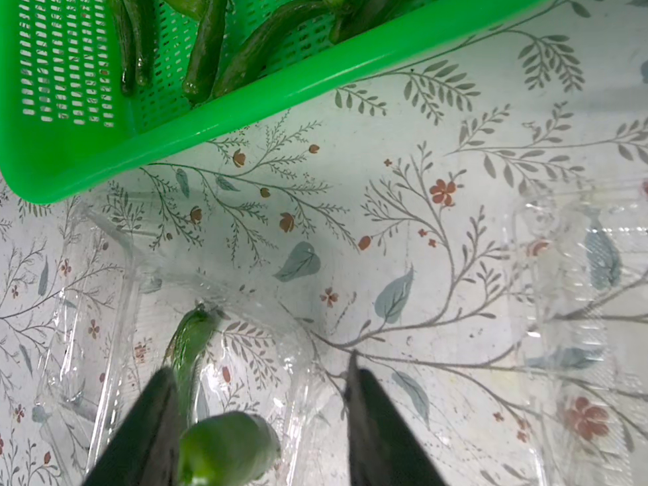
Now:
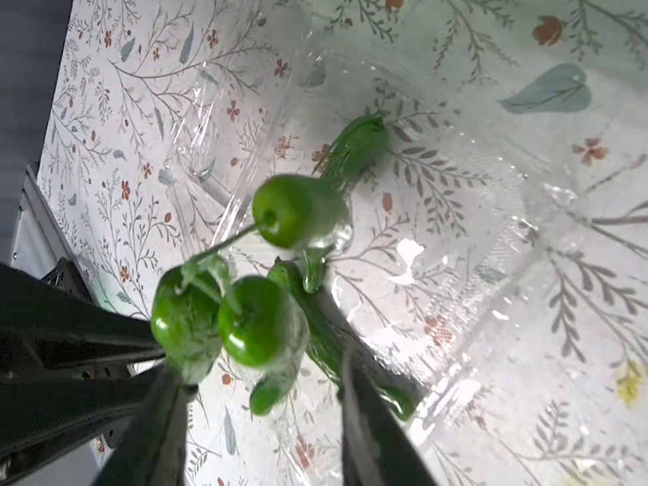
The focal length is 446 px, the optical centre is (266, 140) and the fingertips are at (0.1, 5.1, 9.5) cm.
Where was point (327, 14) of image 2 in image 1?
[153, 232]
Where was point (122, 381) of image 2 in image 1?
out of view
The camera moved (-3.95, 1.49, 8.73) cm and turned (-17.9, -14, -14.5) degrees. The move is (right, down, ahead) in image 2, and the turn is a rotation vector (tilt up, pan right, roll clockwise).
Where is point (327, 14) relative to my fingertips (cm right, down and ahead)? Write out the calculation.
Same point in image 1: (153, 232)
Lens distortion: small
Without the rotation = (153, 232) rotated by (17.9, 14, 14.5) degrees = (263, 75)
Disparity in x = 263 - 327 = -64 px
Pixels from centre = 263 - 266 = -3 px
Depth = (focal length * move right - pixels from centre * move ahead) / disparity = (446 * (-3.95) - (-3) * 8.73) / (-64) = (-1761.7 - (-26.19)) / (-64) = -1735.51 / (-64) = 27.1 cm
Right of the camera: about 3.7 cm
Down from the camera: about -7.1 cm
Offset = (right, down, depth) - fingertips = (3.7, -7.1, 27.1) - (0.1, 5.1, 9.5) = (3.6, -12.2, 17.6) cm
Would the fingertips close on that exact spot? no
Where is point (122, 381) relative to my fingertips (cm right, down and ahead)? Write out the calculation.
Same point in image 1: out of view, so can't triangulate
Estimated depth: about 15.3 cm
Right of the camera: about -4.9 cm
Down from the camera: about 7.7 cm
Offset = (right, down, depth) - fingertips = (-4.9, 7.7, 15.3) - (0.1, 5.1, 9.5) = (-5.0, 2.6, 5.8) cm
Would the fingertips close on that exact spot? no
